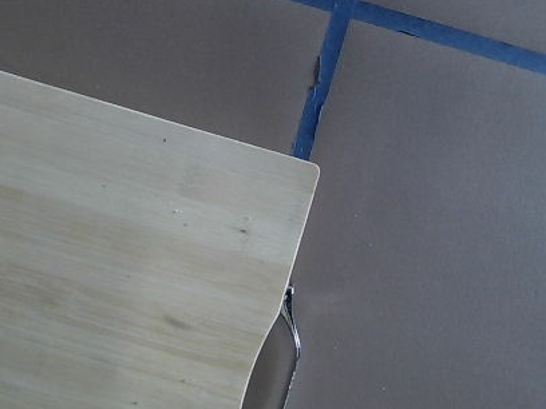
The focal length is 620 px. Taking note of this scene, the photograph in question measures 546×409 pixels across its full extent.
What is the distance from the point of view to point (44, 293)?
313 mm

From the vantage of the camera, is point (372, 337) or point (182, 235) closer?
point (182, 235)

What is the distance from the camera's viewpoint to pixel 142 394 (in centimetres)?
31.9

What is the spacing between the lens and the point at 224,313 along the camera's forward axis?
323 mm

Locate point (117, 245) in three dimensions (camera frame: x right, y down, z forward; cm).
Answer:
(-8.1, 2.1, 31.7)

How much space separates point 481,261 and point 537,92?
97 millimetres

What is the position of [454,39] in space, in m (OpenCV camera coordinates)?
(0.097, -0.089, 0.344)

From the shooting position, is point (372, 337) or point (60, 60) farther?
point (372, 337)

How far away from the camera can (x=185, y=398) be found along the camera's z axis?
0.32m

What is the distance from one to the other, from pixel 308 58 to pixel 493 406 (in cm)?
21.8

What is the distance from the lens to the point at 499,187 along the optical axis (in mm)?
349

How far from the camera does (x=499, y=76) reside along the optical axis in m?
0.35

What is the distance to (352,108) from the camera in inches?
13.34

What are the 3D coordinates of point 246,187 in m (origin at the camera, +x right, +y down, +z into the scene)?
(-0.014, -0.009, 0.324)

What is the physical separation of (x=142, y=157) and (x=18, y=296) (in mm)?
97

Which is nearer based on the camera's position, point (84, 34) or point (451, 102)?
point (84, 34)

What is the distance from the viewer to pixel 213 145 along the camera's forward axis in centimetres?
32.3

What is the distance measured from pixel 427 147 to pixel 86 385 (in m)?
0.22

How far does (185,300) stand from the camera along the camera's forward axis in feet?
1.05

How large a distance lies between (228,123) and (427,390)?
0.603ft

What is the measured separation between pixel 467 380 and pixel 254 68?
208 millimetres
